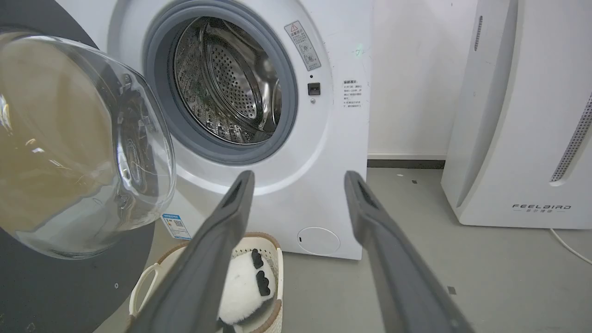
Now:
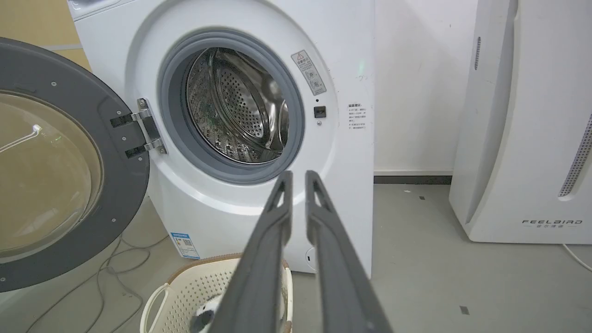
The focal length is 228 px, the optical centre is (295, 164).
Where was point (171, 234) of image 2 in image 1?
[162, 215]
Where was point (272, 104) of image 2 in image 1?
[265, 84]
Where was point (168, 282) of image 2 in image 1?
[158, 262]
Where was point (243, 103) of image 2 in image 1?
[235, 82]
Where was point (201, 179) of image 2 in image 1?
[191, 159]
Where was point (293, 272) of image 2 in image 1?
[284, 252]
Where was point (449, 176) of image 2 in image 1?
[442, 161]
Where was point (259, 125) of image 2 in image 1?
[252, 105]
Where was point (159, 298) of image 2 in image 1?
[149, 277]
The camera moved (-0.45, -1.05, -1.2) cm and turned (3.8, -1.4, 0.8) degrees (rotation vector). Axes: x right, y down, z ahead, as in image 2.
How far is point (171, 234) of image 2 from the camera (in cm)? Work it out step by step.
Match in image 1: (162, 215)
Lens distortion: small
Without the rotation = (162, 215) rotated by (-3.8, 1.4, -0.8) degrees = (168, 232)
Parallax in x = 168 - 171 = -3 px, too small to triangulate
Depth ~ 70.7 cm
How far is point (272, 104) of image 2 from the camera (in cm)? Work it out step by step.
Match in image 1: (265, 84)
Lens distortion: small
Without the rotation = (265, 84) rotated by (-3.8, 1.4, -0.8) degrees = (270, 101)
Parallax in y = 101 - 104 = -3 px, too small to triangulate
Depth ~ 84.6 cm
